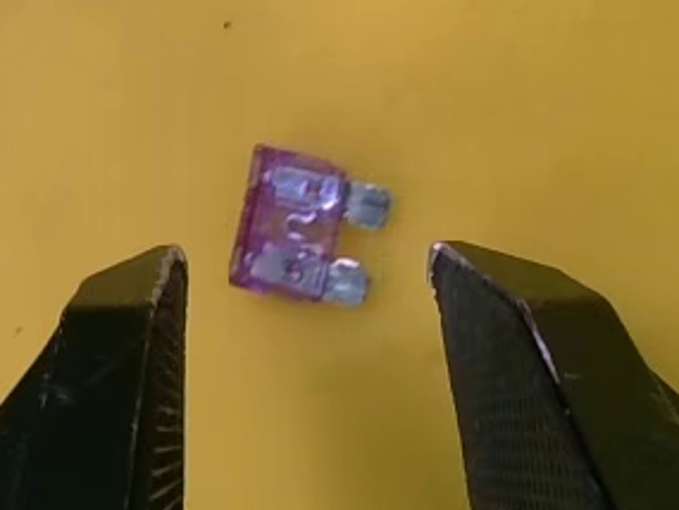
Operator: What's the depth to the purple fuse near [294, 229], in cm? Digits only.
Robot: 11.9
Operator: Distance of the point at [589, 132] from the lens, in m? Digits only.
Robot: 0.105
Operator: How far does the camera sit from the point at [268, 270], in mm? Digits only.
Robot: 120
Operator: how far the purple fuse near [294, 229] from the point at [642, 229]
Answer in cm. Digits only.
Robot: 4.1
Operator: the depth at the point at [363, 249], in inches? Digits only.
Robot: 4.6
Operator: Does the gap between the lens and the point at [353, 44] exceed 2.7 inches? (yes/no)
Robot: Yes
